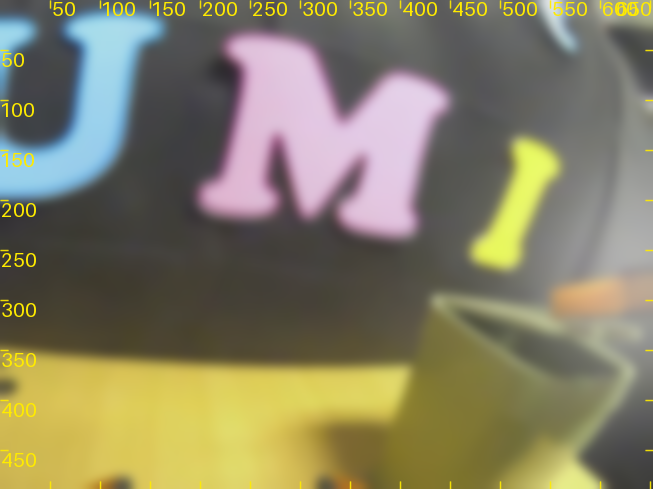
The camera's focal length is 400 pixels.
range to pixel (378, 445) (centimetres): 53.9
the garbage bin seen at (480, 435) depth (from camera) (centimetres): 29.9
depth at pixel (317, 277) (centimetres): 64.6
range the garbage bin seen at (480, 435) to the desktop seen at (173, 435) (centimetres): 41.2
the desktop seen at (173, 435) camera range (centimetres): 45.8
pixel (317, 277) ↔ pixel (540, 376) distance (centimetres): 43.0
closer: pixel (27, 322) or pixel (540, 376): pixel (540, 376)
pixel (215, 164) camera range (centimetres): 51.6
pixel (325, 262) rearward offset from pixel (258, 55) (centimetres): 15.1
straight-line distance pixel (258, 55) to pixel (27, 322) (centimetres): 61.5
